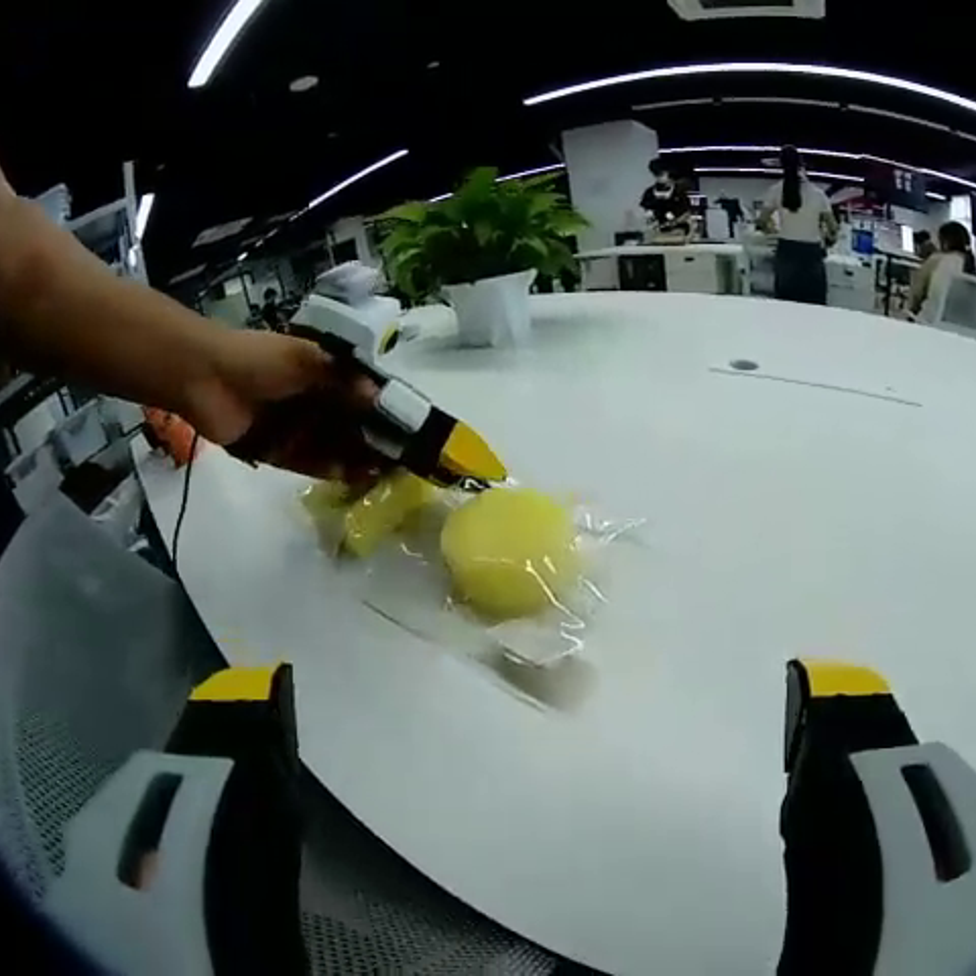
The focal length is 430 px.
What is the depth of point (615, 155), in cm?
418.7
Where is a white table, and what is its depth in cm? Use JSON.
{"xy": [863, 529], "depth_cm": 24.0}
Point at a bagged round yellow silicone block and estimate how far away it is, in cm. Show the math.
Pixel: (505, 552)
Opposite edges: (442, 554), (578, 554)
Apparent size = 578 − 442 = 136 px
True size ≈ 7.8 cm
Distance = focal length × true size ÷ apparent size = 430 × 7.8 ÷ 136 = 24.7 cm
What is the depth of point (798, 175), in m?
1.752
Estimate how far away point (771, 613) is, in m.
0.205
